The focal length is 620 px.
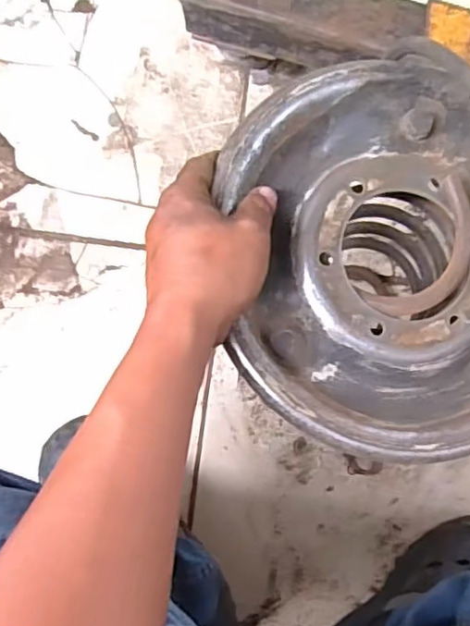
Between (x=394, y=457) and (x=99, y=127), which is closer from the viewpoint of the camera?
(x=394, y=457)

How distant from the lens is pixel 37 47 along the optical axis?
2.524ft

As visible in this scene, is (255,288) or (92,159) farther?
(92,159)

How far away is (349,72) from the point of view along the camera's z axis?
1.410ft

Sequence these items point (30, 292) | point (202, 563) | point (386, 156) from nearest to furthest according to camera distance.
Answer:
point (386, 156)
point (202, 563)
point (30, 292)

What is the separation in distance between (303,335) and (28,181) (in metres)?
0.466

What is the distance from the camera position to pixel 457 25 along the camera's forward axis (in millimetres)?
581

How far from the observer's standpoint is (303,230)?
0.415 meters

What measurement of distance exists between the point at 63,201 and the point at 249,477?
0.376m

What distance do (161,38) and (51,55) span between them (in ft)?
0.419

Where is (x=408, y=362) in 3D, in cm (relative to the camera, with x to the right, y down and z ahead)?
(11.6, 3.3, 40.3)

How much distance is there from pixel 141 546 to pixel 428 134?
1.070 ft

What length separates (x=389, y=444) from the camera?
1.239 ft

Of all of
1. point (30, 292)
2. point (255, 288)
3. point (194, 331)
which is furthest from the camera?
point (30, 292)

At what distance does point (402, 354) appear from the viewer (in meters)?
0.402

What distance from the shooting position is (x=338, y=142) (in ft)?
1.465

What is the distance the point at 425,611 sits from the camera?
50.0cm

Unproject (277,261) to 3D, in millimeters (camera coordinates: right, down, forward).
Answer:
(30, -35, 428)

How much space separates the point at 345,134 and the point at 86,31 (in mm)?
455

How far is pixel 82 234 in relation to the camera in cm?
73.8

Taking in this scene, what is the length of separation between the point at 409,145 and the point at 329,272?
4.39 inches

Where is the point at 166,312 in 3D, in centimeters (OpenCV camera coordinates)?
(-3.5, 0.0, 33.7)

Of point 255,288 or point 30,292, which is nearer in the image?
point 255,288
